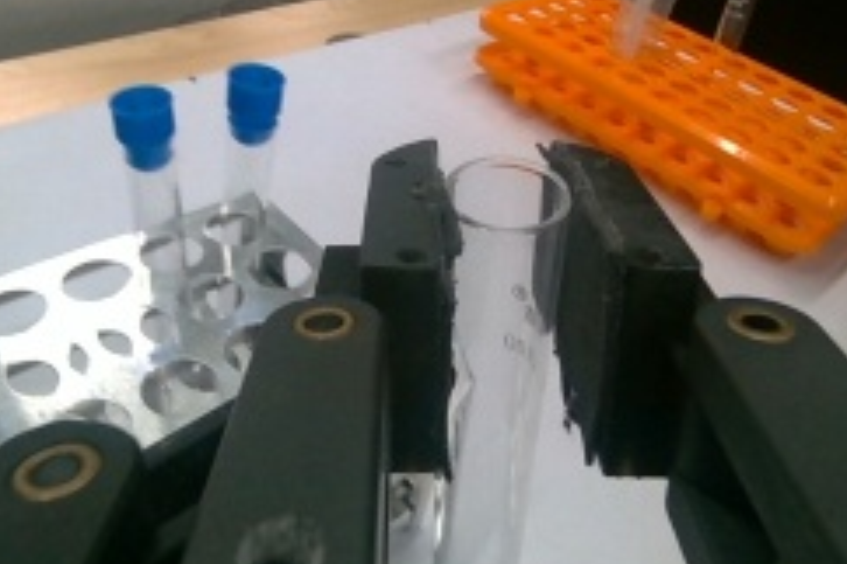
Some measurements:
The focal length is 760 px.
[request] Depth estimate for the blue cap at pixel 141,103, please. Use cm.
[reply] 19.9
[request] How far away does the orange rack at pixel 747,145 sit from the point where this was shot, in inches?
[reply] 15.7
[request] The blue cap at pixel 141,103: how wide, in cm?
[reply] 1.4
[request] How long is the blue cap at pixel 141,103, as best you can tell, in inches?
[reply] 0.9
